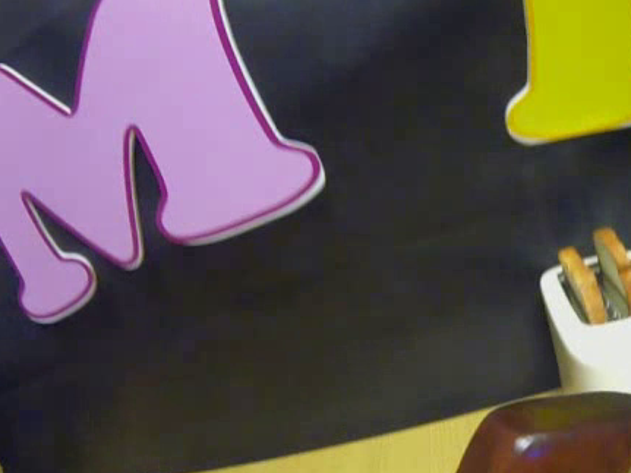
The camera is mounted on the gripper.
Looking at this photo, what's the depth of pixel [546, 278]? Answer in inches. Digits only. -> 17.8
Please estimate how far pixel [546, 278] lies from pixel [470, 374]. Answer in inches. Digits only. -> 6.3
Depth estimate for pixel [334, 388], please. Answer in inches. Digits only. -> 20.8
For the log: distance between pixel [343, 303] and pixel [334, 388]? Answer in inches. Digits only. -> 5.2
